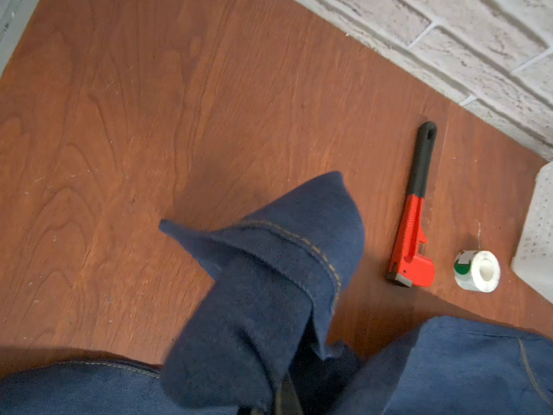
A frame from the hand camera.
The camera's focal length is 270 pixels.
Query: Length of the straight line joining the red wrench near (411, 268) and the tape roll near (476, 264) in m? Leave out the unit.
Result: 0.107
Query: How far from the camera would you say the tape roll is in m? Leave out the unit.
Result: 0.376
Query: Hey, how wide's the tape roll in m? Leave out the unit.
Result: 0.065
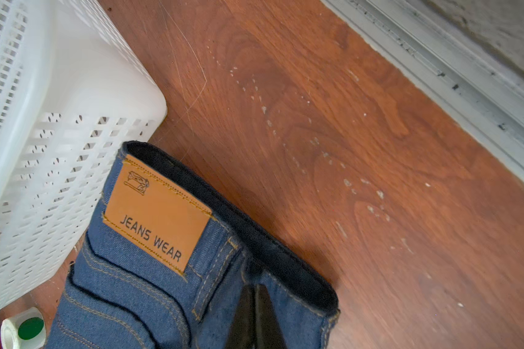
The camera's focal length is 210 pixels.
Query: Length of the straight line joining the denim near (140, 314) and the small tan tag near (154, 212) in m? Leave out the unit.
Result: 0.077
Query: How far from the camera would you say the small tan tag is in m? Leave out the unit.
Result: 0.132
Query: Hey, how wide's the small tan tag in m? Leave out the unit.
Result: 0.063
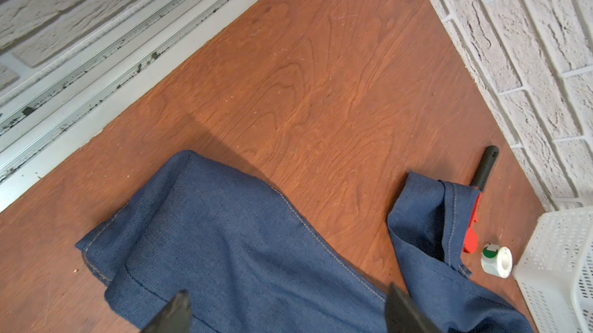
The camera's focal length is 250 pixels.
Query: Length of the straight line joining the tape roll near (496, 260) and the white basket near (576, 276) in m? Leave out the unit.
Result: 0.117
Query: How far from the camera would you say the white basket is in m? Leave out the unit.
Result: 0.438
